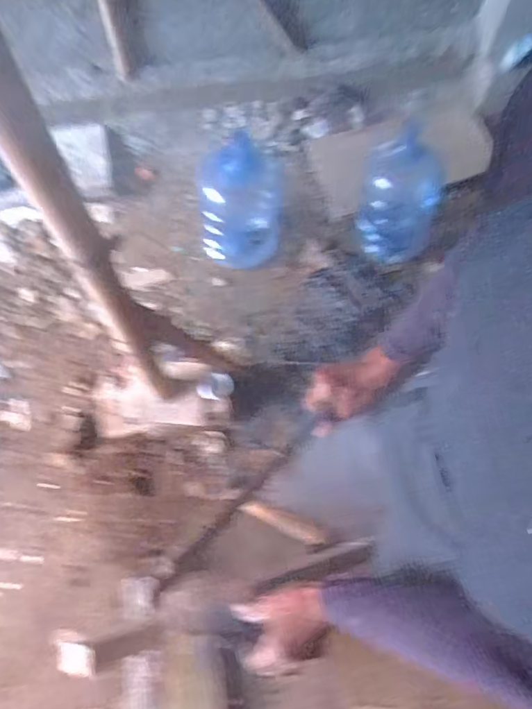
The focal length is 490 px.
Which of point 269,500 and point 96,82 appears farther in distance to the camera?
point 96,82

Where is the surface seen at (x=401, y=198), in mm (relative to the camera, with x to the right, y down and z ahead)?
(477, -550, 1719)

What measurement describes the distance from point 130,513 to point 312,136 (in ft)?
5.484

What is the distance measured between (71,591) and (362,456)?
3.126ft

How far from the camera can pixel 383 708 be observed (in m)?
1.321

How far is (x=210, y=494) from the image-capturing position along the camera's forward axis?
153.0cm

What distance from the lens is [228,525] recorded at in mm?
1492

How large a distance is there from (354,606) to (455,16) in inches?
88.77

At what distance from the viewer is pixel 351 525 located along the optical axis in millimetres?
1527

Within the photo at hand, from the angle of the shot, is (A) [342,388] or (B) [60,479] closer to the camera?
(A) [342,388]

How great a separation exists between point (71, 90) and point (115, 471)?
1.549 m

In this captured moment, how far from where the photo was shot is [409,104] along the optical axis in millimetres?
2191

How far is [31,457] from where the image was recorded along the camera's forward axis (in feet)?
5.083

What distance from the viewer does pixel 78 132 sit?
6.647 ft

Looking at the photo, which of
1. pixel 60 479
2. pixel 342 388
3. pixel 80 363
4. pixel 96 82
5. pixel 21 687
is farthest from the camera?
pixel 96 82

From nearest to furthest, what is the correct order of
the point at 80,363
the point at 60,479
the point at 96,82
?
1. the point at 60,479
2. the point at 80,363
3. the point at 96,82

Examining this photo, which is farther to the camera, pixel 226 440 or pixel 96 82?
pixel 96 82

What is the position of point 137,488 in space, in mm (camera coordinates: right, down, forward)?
(-401, 420, 1530)

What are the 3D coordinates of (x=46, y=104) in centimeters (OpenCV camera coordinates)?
(-88.2, -100.4, 196.2)

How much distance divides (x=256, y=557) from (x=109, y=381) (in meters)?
0.726

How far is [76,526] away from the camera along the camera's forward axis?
147.6 cm

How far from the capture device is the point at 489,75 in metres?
2.144

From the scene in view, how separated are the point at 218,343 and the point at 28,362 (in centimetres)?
65.9
